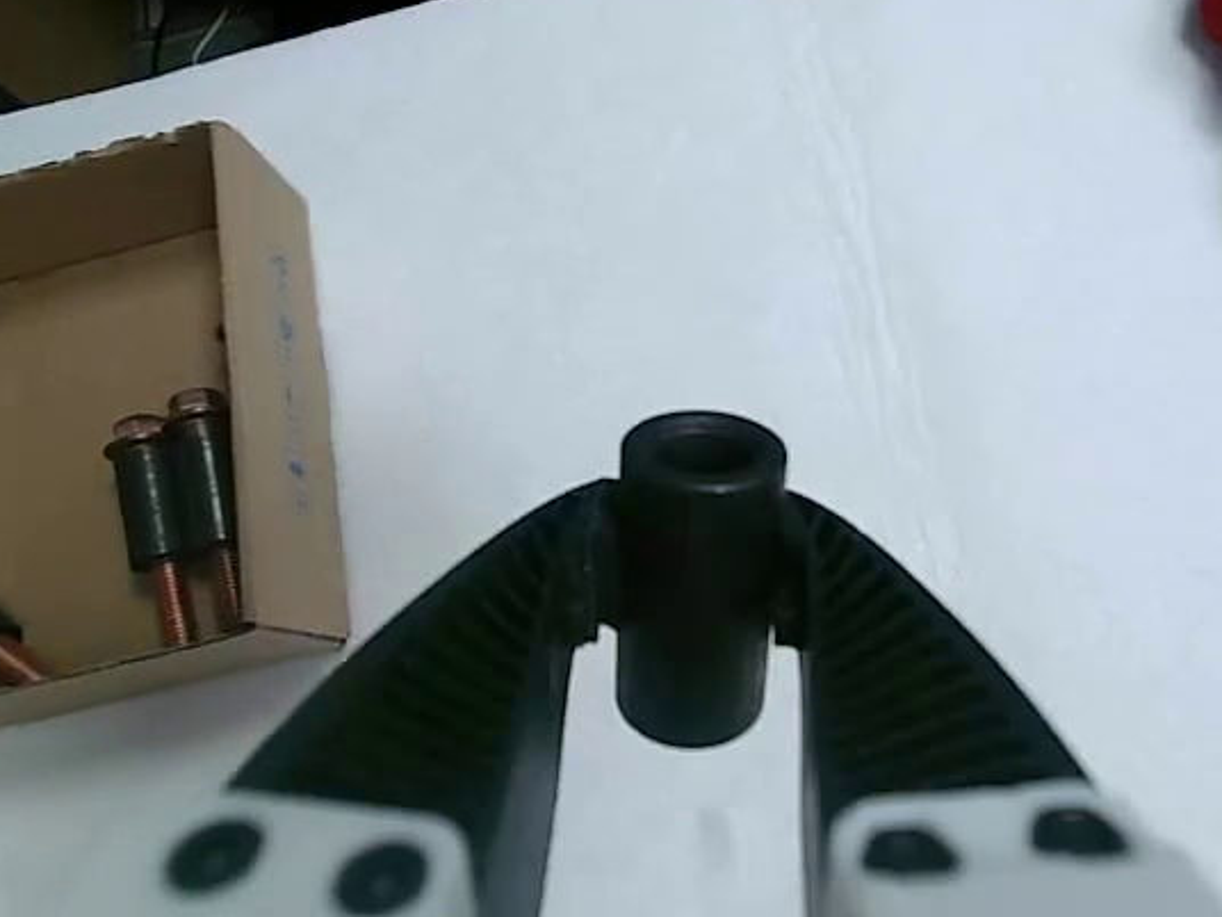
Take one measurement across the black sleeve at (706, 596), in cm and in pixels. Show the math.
Physical span ≈ 4.3 cm
Endpoints: (700, 745), (714, 413)
Apparent span = √((714 − 700)² + (745 − 413)²) = 332 px
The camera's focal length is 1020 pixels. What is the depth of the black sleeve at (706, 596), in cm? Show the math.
Distance from the camera = focal length × physical span ÷ apparent span = 1020 × 4.3 ÷ 332 = 13.2 cm
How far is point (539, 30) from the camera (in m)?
0.37
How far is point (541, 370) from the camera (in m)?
0.33
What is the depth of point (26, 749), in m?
0.31
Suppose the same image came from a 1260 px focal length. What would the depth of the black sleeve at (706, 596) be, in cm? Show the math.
Distance from the camera = focal length × physical span ÷ apparent span = 1260 × 4.3 ÷ 332 = 16.3 cm
